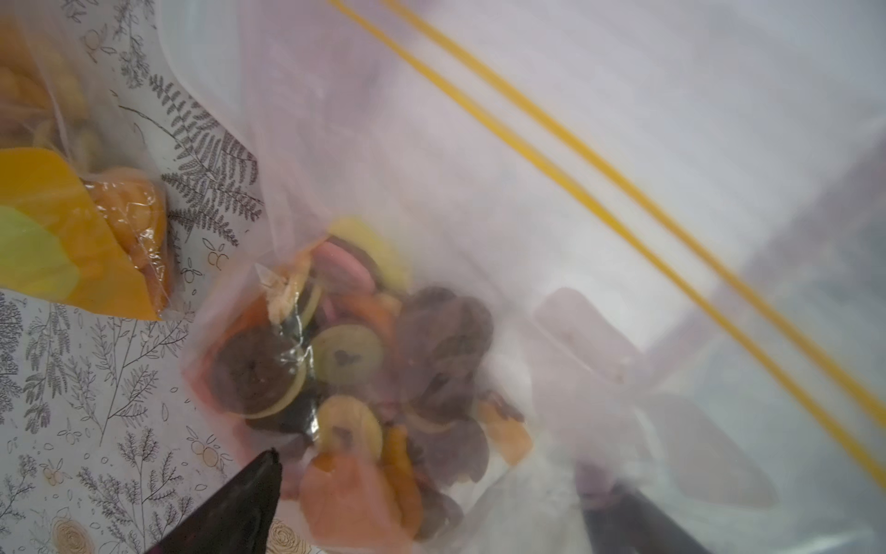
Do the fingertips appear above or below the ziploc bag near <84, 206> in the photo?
below
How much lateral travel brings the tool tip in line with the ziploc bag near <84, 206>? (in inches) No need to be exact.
6 inches to the left
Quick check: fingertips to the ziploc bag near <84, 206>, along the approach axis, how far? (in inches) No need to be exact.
about 3 inches
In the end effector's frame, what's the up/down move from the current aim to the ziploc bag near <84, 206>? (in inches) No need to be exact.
2 inches up
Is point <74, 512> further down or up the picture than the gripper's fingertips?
down
